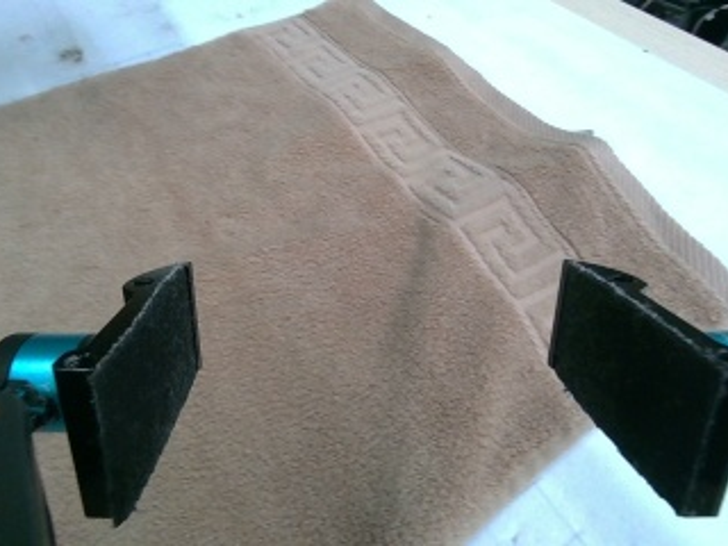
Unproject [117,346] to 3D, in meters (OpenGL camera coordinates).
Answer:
(-0.036, -0.011, -0.070)

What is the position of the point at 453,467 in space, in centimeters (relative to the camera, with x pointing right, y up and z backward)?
(3.1, -6.9, -17.9)

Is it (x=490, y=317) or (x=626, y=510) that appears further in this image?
(x=490, y=317)

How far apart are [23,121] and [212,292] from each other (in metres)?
0.190

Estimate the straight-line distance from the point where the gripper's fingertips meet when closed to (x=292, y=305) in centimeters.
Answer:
10.9

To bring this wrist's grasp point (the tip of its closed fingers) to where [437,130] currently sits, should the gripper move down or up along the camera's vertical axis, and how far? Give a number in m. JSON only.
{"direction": "up", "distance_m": 0.089}

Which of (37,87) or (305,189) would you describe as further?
(37,87)

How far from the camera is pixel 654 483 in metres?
0.080

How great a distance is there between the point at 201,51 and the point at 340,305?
0.234 m

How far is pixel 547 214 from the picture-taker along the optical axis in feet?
0.803

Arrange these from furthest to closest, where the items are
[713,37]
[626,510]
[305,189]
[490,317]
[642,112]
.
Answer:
[713,37] → [642,112] → [305,189] → [490,317] → [626,510]

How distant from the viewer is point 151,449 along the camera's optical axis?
0.078m

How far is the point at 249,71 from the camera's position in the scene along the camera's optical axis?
12.76 inches

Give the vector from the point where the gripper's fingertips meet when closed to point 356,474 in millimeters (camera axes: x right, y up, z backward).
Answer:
(-2, -65, -63)

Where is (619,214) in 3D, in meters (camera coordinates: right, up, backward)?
(0.121, 0.028, -0.246)

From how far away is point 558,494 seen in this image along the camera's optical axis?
0.175m

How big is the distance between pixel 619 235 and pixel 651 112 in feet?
0.371

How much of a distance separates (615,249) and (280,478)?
0.180 meters

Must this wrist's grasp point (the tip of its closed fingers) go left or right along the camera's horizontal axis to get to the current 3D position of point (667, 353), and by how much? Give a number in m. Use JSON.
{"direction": "right", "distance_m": 0.046}

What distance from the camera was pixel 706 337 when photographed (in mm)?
76

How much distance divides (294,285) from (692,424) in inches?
6.67

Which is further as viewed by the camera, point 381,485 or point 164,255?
point 164,255

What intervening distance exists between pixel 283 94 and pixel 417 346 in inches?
7.50

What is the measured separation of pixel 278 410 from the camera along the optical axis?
18.9cm

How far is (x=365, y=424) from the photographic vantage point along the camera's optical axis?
7.35 inches

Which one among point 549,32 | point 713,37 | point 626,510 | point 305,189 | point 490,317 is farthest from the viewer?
point 713,37

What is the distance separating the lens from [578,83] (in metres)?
0.323
